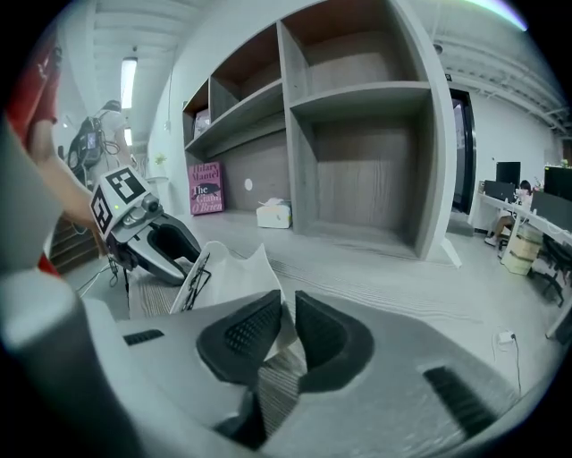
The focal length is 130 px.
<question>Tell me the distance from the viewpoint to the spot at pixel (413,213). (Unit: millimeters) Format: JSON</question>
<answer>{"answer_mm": 225}</answer>
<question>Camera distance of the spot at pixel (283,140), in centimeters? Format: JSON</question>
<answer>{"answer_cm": 38.2}</answer>
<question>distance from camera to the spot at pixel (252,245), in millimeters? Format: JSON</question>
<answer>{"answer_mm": 274}</answer>
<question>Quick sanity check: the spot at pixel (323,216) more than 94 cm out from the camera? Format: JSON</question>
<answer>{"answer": false}</answer>
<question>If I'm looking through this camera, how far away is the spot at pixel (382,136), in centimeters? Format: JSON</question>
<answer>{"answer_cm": 23.8}</answer>
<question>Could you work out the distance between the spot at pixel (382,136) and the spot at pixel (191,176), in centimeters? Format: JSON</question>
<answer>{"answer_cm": 75.6}</answer>
